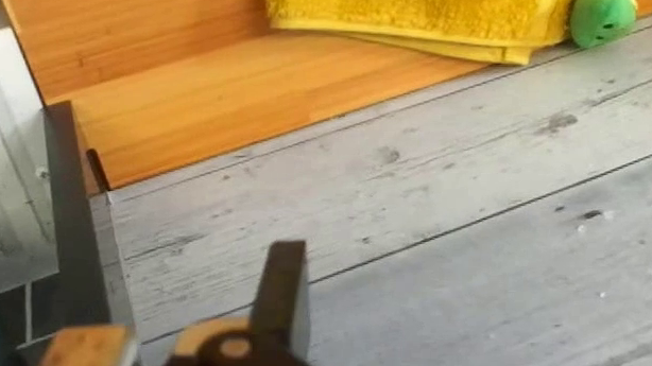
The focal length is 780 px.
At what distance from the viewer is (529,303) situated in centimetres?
24.5

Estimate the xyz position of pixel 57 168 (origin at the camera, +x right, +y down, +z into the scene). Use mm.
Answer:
(-99, -6, 300)

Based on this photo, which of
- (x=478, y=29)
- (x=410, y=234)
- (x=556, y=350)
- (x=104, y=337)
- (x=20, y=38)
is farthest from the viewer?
(x=478, y=29)

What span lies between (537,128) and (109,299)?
19.6 centimetres

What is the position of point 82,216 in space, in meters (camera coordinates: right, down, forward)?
(-0.080, 0.011, 0.267)

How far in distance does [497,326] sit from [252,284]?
9.0cm

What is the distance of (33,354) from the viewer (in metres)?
0.32

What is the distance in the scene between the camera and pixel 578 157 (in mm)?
313

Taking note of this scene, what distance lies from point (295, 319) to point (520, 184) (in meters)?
0.20

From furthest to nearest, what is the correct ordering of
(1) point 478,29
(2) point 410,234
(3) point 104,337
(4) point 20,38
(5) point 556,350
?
1. (1) point 478,29
2. (4) point 20,38
3. (2) point 410,234
4. (5) point 556,350
5. (3) point 104,337

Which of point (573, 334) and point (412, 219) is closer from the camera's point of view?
point (573, 334)

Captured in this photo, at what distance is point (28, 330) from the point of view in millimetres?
335

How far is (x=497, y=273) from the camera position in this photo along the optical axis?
261 mm

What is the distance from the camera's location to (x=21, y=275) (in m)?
0.37

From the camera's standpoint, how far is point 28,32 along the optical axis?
0.33m

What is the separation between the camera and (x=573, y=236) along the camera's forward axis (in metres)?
0.27

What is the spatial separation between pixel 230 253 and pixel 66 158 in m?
0.07

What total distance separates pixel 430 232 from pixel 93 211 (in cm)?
11.9

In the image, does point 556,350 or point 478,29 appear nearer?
point 556,350

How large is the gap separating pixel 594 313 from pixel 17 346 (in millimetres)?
227

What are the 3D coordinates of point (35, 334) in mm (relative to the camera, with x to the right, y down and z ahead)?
(-118, 62, 332)

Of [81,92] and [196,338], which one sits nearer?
[196,338]

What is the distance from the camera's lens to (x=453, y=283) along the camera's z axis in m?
0.26
